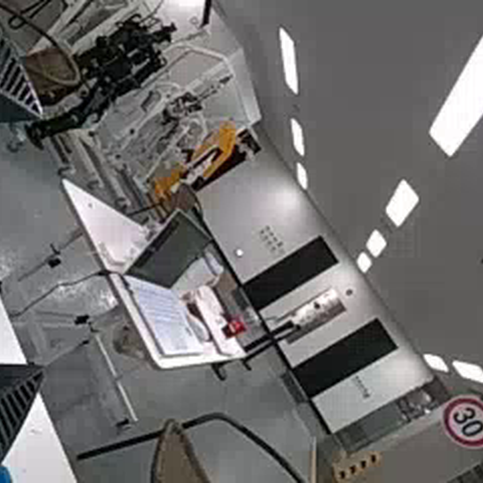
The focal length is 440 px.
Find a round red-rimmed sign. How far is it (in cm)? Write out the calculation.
Pixel: (469, 415)
Edge pixels: (470, 397), (470, 447)
Apparent span = 447 − 397 = 50 px
Physical span ≈ 45.7 cm
Distance from the camera = focal length × physical span ÷ apparent span = 440 × 45.7 ÷ 50 = 402.2 cm
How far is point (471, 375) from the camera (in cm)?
647.7
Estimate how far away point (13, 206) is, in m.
2.546
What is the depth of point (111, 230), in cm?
133.7
